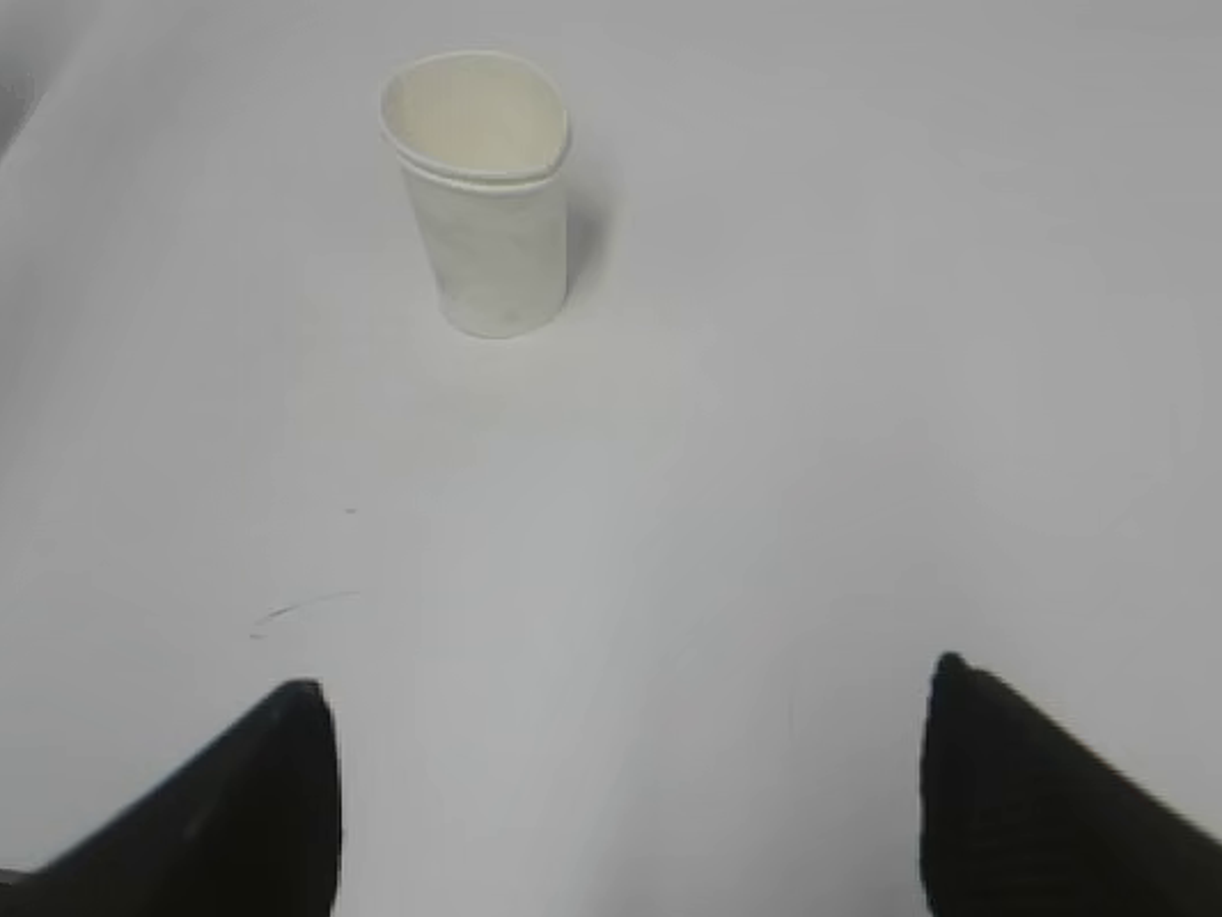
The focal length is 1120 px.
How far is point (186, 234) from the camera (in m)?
0.499
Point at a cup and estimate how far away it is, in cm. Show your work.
Pixel: (480, 189)
Endpoints: (453, 53), (543, 323)
Size in the image = √((543 − 453)² + (323 − 53)²) = 285 px
True size ≈ 10.5 cm
Distance = focal length × true size ÷ size in the image = 1120 × 10.5 ÷ 285 = 41.3 cm
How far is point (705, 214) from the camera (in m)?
0.504
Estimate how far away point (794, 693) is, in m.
0.367
